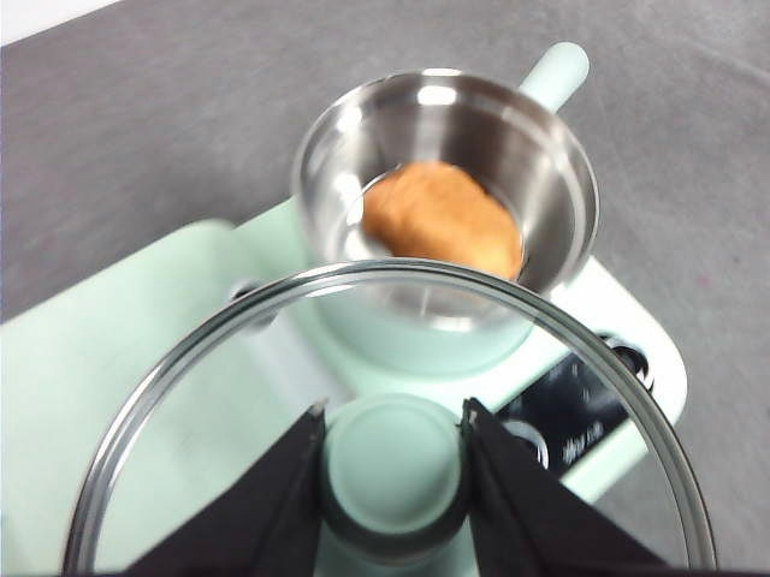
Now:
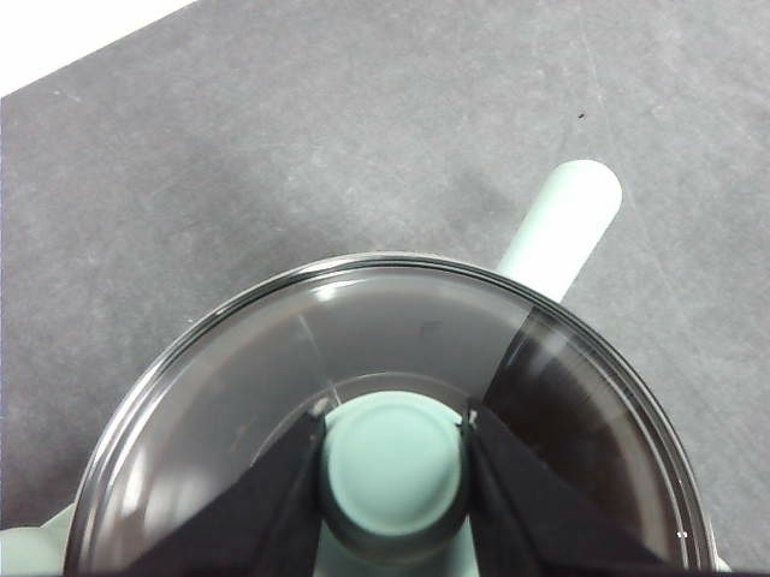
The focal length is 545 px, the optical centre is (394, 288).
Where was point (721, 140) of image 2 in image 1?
[670, 73]
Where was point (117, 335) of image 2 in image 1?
[231, 162]
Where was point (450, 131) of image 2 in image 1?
[473, 49]
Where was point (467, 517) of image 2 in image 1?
on the gripper
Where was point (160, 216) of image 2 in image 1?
[259, 87]
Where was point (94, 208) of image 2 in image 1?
[210, 77]
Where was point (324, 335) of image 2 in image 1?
[408, 113]
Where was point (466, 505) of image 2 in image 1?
on the gripper
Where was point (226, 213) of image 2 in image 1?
[307, 89]
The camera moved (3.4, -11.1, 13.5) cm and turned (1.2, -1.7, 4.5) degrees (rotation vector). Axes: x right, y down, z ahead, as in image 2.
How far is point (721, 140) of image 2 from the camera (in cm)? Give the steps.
In image 1: (670, 73)
Lens distortion: small
With the camera's turn undone = (670, 73) rotated by (-1.2, 1.7, -4.5) degrees = (671, 61)
Disparity in y = 61 − 140 = -79 px
Pixels from centre = 61 − 288 = -227 px
Depth = (focal length × move down − pixels from centre × move ahead) / disparity = (545 × (-11.1) − (-227) × 13.5) / (-79) = (-6049.5 − (-3064.5)) / (-79) = -2985 / (-79) = 37.8 cm
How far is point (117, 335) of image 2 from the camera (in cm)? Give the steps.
In image 1: (231, 162)
Lens distortion: small
With the camera's turn undone = (231, 162) rotated by (-1.2, 1.7, -4.5) degrees = (240, 187)
Disparity in y = 187 − 335 = -148 px
Pixels from centre = 187 − 288 = -101 px
Depth = (focal length × move down − pixels from centre × move ahead) / disparity = (545 × (-11.1) − (-101) × 13.5) / (-148) = (-6049.5 − (-1363.5)) / (-148) = -4686 / (-148) = 31.7 cm
